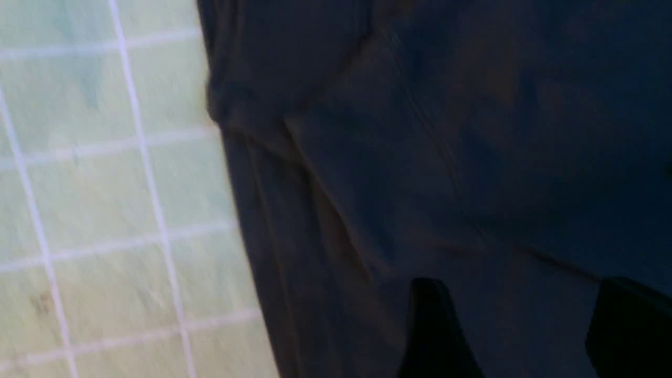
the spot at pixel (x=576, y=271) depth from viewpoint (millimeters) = 232
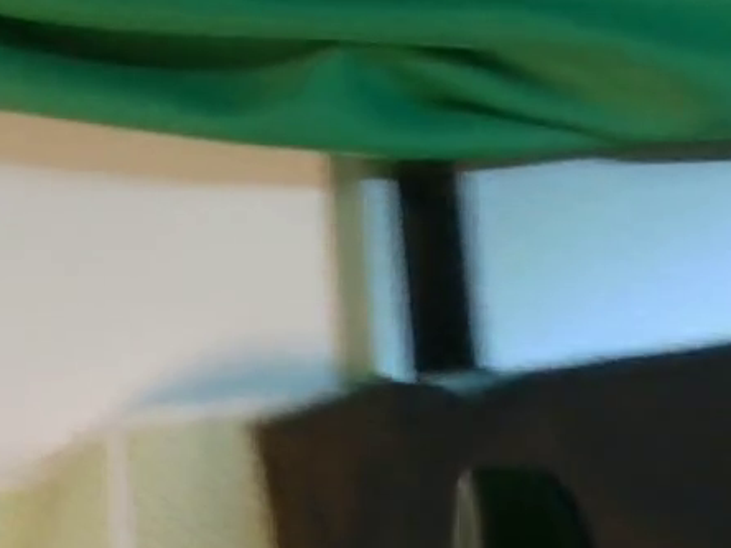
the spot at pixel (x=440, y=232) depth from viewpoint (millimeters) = 241
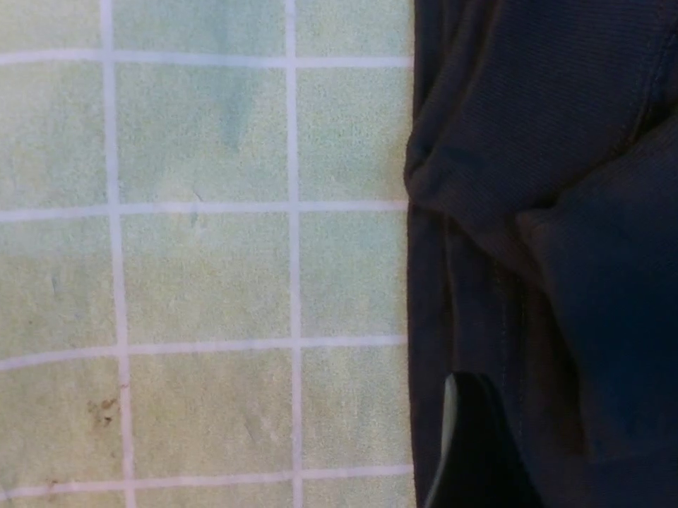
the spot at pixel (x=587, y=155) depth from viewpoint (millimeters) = 180
